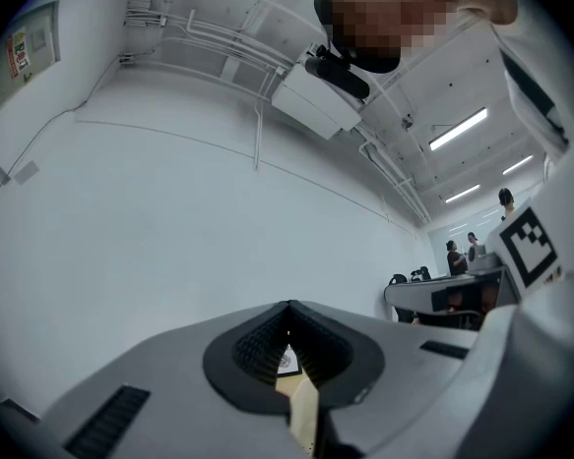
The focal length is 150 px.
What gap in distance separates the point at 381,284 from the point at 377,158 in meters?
1.84

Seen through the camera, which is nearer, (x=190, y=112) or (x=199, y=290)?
(x=199, y=290)

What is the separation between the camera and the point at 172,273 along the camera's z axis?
600 millimetres

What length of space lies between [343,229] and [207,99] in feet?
6.47

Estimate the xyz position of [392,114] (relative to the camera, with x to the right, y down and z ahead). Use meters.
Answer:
(1.939, -2.110, 1.985)

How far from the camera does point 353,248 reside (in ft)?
5.07

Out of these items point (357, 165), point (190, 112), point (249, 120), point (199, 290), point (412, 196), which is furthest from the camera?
point (412, 196)

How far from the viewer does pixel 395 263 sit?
2.14 metres

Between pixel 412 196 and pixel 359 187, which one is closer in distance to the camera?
pixel 359 187

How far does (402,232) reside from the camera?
2965 mm

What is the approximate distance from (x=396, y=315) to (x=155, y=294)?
2.64 meters

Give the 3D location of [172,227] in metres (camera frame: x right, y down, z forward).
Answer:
(-0.603, -0.010, 0.670)

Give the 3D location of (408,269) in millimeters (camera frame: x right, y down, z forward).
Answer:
(2454, 817, 2490)

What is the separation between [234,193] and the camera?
962 millimetres

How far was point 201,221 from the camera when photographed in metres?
0.77

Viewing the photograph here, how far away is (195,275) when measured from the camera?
65.9cm

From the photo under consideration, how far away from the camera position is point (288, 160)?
56.69 inches

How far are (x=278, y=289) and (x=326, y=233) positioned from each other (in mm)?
712

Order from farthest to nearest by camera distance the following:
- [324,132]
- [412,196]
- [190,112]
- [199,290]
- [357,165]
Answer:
[412,196]
[357,165]
[324,132]
[190,112]
[199,290]

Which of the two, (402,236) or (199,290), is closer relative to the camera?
(199,290)

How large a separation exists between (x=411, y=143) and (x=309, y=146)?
2.90 meters

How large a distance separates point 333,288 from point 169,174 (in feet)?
4.75

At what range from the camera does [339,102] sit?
1.30 metres
